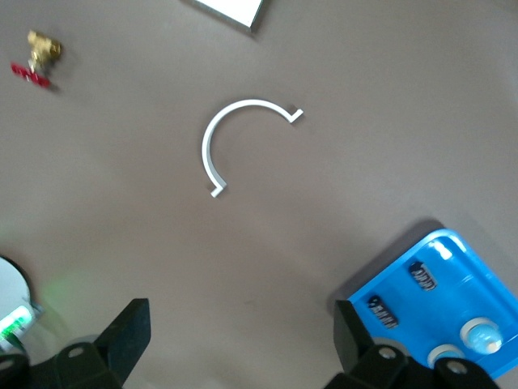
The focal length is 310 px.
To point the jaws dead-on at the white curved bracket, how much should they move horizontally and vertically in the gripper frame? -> left 6 cm and up 6 cm
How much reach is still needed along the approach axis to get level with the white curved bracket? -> 37 cm
